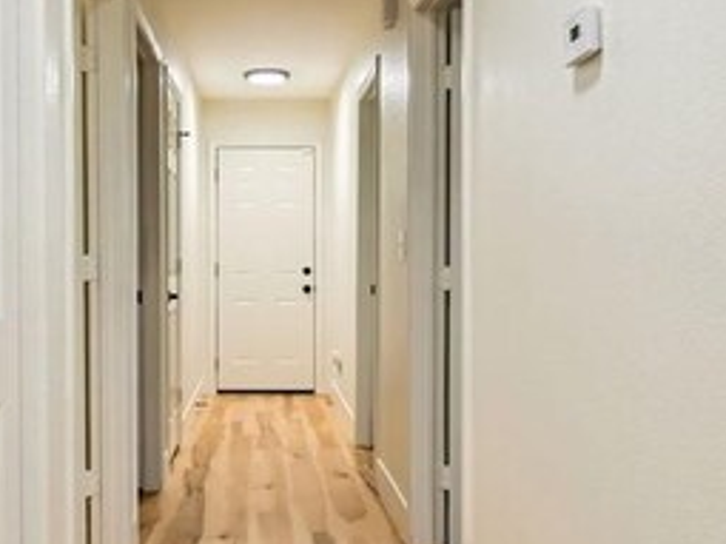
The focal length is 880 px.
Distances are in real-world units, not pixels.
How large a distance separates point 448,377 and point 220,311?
3.89 metres

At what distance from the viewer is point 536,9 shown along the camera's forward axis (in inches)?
72.2

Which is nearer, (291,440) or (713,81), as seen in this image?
(713,81)

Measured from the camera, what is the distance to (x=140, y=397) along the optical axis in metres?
3.74

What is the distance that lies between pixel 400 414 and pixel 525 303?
5.68 ft

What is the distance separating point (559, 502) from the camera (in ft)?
5.61

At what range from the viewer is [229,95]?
670 centimetres

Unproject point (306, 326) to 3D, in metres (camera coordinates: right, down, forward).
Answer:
(-0.47, 0.42, 6.98)

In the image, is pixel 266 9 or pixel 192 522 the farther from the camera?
pixel 266 9

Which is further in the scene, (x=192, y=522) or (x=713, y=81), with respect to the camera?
(x=192, y=522)

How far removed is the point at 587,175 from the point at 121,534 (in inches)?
83.9

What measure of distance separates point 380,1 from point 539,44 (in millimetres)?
2511

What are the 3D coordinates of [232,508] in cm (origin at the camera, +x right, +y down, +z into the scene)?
(-57, 101, 377)

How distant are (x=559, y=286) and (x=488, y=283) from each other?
531 millimetres

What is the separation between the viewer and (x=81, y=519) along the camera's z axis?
2929 millimetres

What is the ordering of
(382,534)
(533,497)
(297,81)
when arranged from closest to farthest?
(533,497) → (382,534) → (297,81)

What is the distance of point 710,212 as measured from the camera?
1155 mm

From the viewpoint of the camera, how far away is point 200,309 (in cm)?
642

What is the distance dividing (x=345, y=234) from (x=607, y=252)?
447 cm

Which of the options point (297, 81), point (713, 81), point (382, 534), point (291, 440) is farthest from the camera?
point (297, 81)

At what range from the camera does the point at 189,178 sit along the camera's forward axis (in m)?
5.74

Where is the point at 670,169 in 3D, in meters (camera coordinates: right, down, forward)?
(0.42, -0.14, 1.27)

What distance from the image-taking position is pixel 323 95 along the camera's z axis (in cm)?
676
